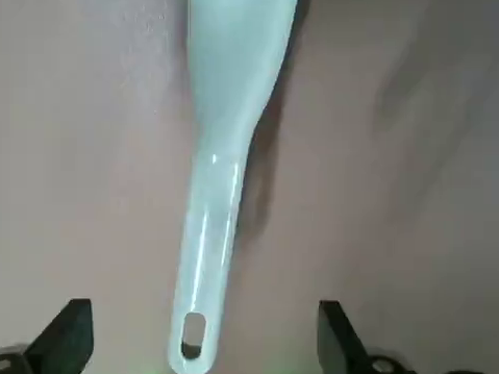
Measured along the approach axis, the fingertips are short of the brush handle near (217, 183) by 3.8 cm.
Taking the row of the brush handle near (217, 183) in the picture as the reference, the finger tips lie below it.
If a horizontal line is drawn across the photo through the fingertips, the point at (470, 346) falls below it.
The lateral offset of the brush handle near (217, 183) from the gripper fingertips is 0.2 cm to the right.
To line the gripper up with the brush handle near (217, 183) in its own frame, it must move 4.3 cm up.
